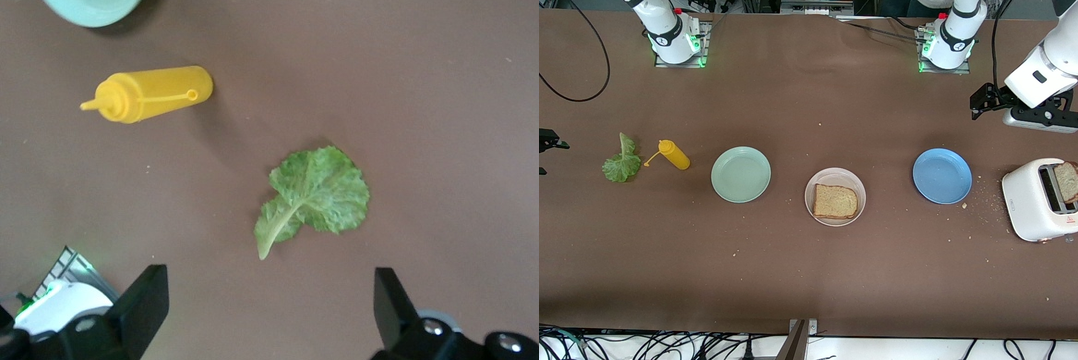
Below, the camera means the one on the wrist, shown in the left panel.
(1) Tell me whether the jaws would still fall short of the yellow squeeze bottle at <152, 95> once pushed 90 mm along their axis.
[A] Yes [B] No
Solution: [A]
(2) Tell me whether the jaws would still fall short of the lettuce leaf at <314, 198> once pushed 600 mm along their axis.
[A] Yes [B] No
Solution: [B]
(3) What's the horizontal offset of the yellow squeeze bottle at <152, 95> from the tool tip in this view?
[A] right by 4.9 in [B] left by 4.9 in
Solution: [B]
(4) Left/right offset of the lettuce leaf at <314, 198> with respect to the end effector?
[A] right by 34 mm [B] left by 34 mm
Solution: [A]
